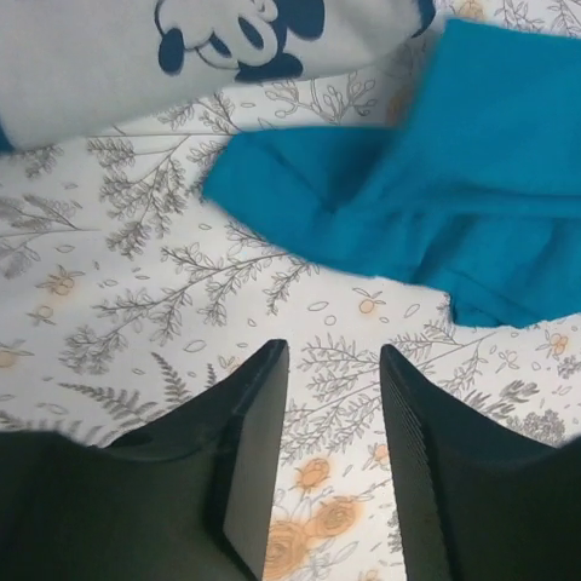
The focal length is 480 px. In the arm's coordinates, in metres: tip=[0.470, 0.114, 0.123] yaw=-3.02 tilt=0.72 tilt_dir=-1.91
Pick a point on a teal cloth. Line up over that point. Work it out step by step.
Teal cloth: at (552, 178)
Where the gripper would land: (260, 284)
Gap right in the image ≈ 0.145 m
Gap up in the image ≈ 0.052 m
Image right, in the arm's axes = (cos(yaw), sin(yaw)) = (cos(-3.02), sin(-3.02)) = (-0.993, -0.121)
Image up, in the arm's axes = (-sin(yaw), cos(yaw)) = (0.121, -0.993)
Move = gap right × image right + gap up × image up = 0.145 × (-0.993, -0.121) + 0.052 × (0.121, -0.993) = (-0.138, -0.069) m
New position = tip + move = (0.470, 0.114) + (-0.138, -0.069) = (0.332, 0.045) m
Distance to move = √((-0.138)² + (-0.069)²) = 0.154 m
Lined up before the move (within 0.02 m)? 0.154 ≥ 0.02, so no
